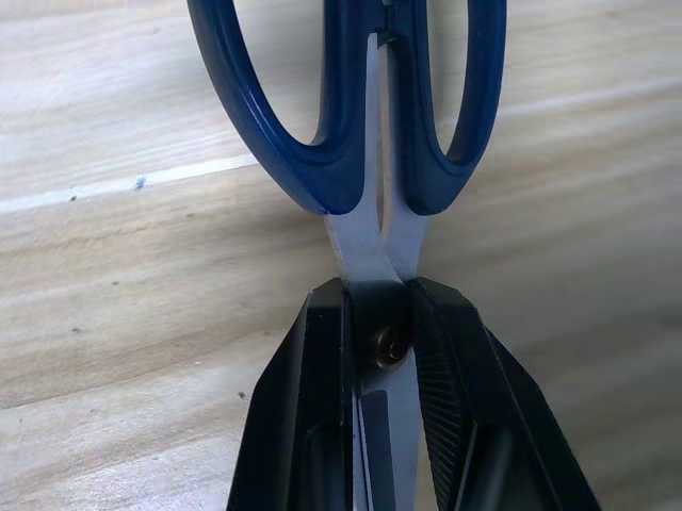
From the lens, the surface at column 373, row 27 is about 84 mm away.
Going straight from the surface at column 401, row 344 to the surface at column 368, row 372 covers 10 mm.
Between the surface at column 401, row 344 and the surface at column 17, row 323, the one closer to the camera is the surface at column 401, row 344.
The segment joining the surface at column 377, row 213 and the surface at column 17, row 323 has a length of 121 mm.
